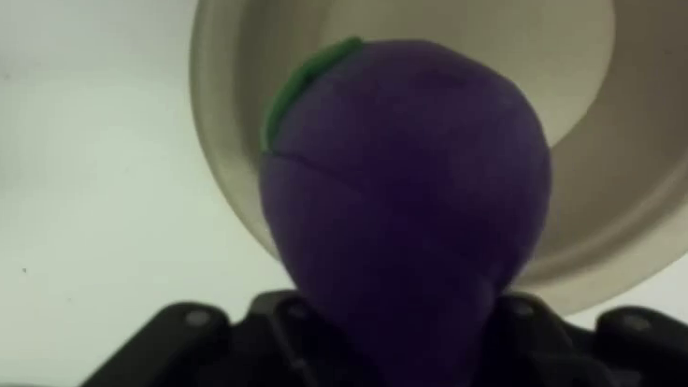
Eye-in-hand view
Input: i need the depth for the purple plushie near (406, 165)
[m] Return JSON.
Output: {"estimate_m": 0.128}
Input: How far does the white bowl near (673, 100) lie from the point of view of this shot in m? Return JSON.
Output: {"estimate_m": 0.202}
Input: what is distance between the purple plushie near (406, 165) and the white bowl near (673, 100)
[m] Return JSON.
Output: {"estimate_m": 0.109}
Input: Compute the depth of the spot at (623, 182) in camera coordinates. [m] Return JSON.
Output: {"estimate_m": 0.211}
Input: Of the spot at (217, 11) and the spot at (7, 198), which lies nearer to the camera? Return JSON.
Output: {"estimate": "spot at (217, 11)"}
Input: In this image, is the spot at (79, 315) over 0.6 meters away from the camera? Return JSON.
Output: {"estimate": false}
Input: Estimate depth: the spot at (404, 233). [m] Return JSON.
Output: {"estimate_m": 0.128}
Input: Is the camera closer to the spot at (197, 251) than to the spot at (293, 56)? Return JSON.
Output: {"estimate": false}
